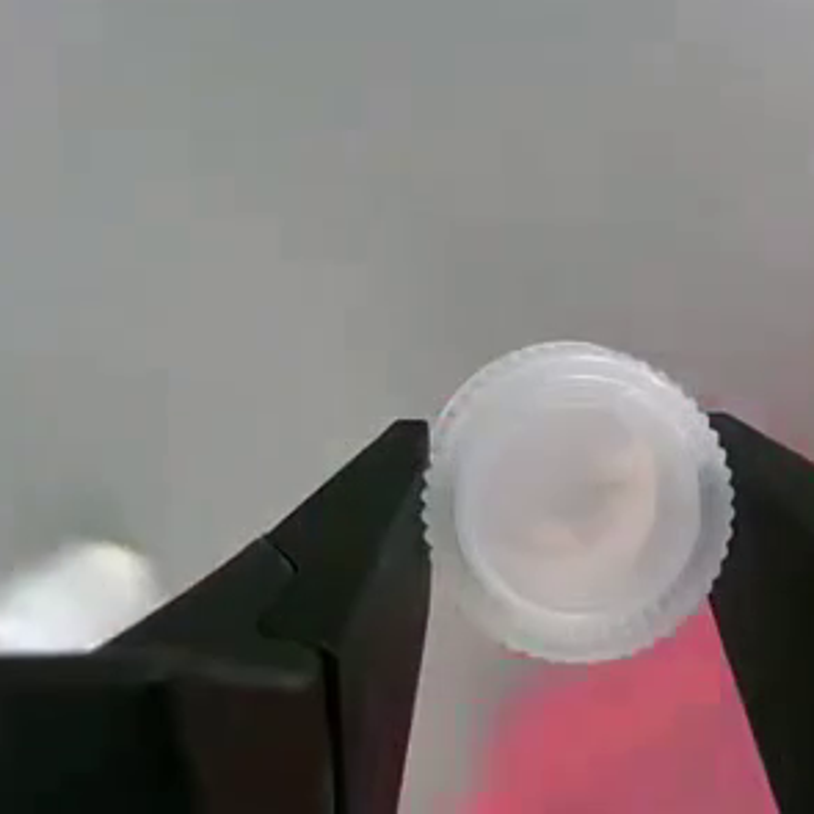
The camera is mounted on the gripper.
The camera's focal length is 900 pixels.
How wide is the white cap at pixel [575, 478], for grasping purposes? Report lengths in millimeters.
31 millimeters

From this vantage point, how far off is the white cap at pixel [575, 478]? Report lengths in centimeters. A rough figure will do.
8 centimeters

